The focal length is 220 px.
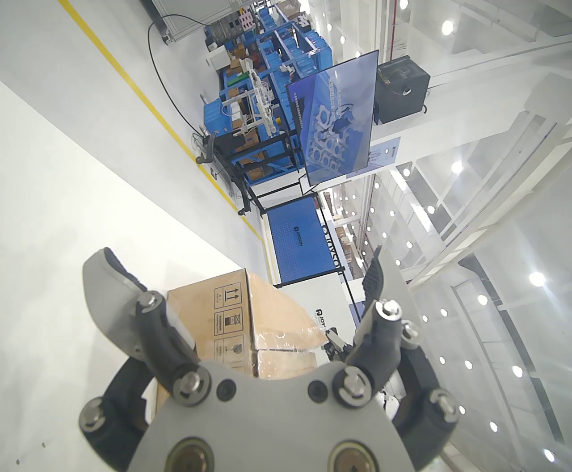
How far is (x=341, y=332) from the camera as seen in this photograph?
9.475 feet

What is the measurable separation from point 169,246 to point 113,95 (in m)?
1.474

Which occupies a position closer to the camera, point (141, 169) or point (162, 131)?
point (141, 169)

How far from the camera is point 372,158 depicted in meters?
3.438

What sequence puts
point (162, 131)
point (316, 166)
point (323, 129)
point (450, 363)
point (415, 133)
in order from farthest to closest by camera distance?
point (450, 363)
point (415, 133)
point (316, 166)
point (323, 129)
point (162, 131)

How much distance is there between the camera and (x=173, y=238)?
441mm

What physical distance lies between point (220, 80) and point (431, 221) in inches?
211.90

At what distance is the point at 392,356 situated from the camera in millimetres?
66

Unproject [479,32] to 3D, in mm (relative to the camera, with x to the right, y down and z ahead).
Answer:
(3404, -3419, 3013)

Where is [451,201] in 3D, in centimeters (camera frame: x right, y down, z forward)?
(369.4, -78.9, 428.9)

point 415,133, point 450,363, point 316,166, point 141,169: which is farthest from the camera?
point 450,363

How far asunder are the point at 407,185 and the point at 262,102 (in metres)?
4.086

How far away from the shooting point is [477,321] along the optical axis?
4473 mm

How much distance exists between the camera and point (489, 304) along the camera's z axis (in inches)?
164.57

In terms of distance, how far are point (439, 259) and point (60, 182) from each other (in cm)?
603.9

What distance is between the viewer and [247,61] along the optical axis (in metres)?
3.612

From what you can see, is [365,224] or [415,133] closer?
[415,133]

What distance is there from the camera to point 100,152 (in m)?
1.069

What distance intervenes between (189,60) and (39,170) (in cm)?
360.7

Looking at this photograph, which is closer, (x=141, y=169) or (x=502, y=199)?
(x=141, y=169)

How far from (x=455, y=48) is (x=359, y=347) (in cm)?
552.4

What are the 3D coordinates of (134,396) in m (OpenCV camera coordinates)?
(-0.048, 0.054, 0.070)

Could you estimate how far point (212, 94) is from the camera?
338.7 cm
